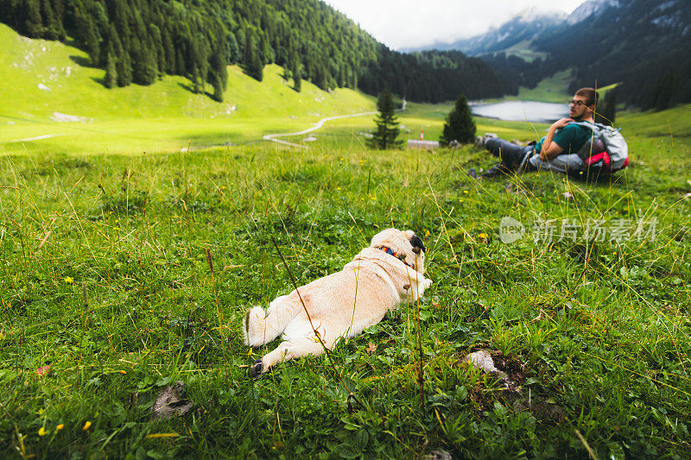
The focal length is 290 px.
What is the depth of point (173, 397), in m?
2.041
